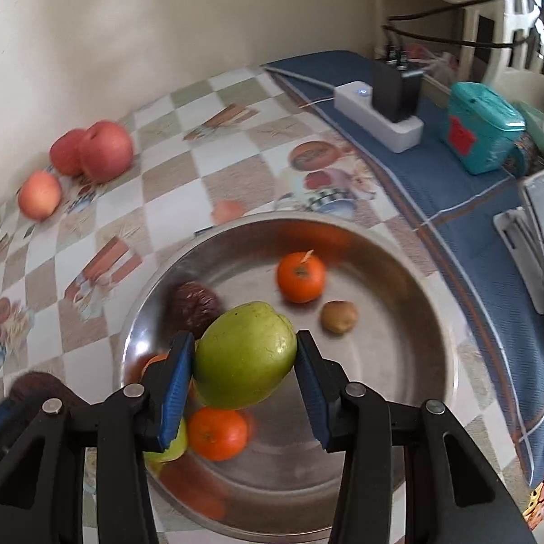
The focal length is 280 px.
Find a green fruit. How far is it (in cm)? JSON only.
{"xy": [245, 352], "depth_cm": 9.8}
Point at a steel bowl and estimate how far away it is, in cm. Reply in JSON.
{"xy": [276, 491], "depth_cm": 14.3}
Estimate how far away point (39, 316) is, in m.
0.253
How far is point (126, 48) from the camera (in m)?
0.301
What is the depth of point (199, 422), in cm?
15.2
